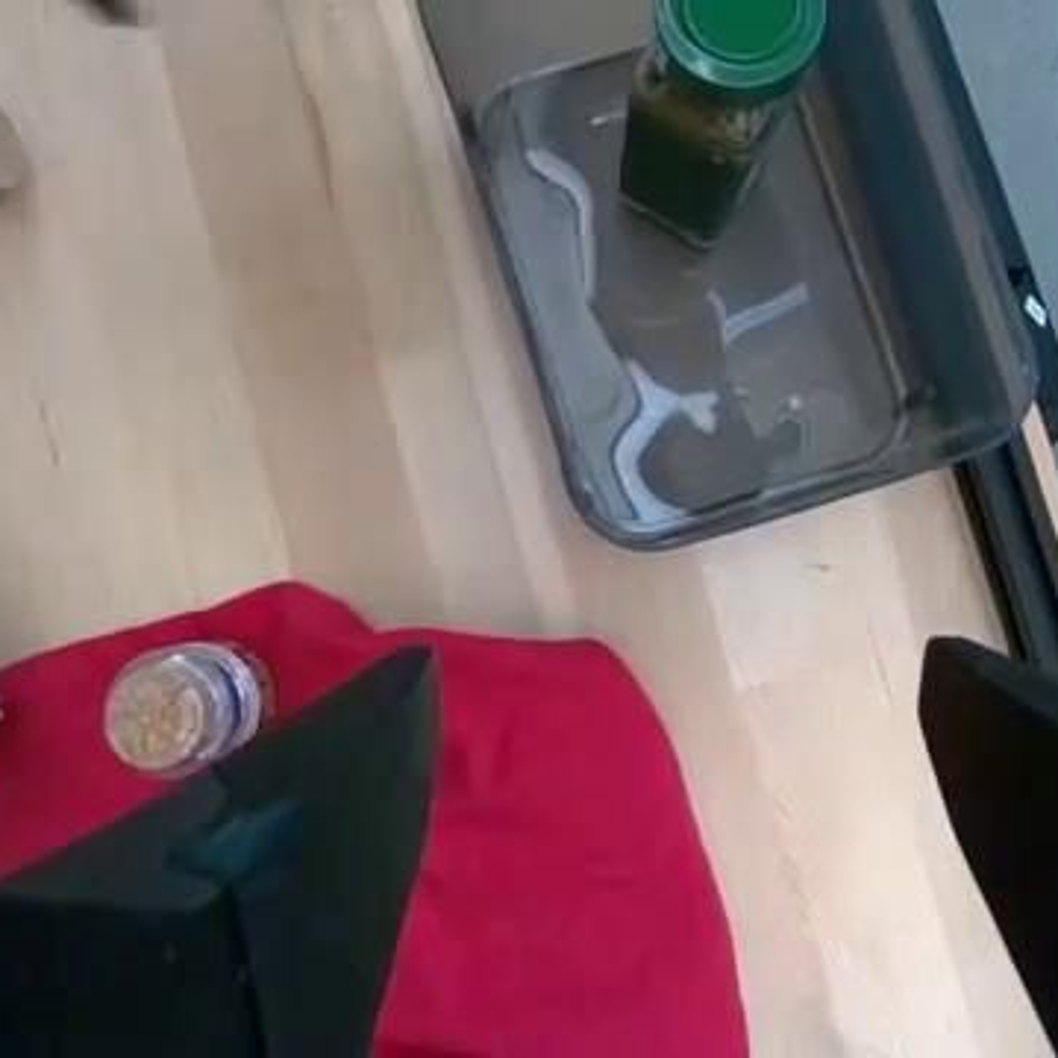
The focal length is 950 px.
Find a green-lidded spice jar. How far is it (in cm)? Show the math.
Pixel: (706, 119)
Opposite edges: (639, 63), (770, 128)
Apparent size = sqrt((770 - 639)^2 + (128 - 63)^2) = 146 px
Actual size ≈ 4.2 cm
Depth = focal length * actual size / apparent size = 950 * 4.2 / 146 = 27.3 cm
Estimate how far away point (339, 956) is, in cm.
7.9
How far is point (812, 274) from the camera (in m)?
0.359
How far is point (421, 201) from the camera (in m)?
0.360
